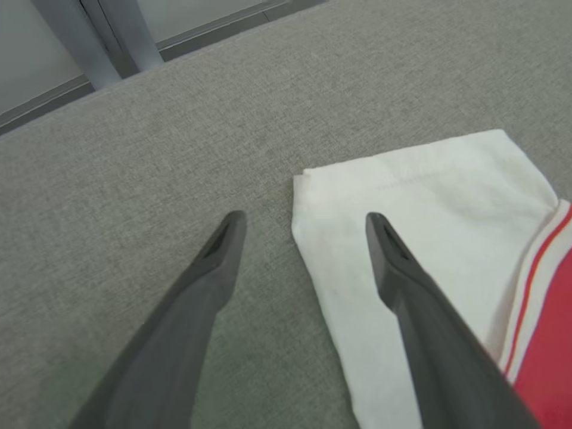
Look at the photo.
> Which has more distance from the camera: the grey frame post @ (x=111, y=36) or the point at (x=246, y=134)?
grey frame post @ (x=111, y=36)
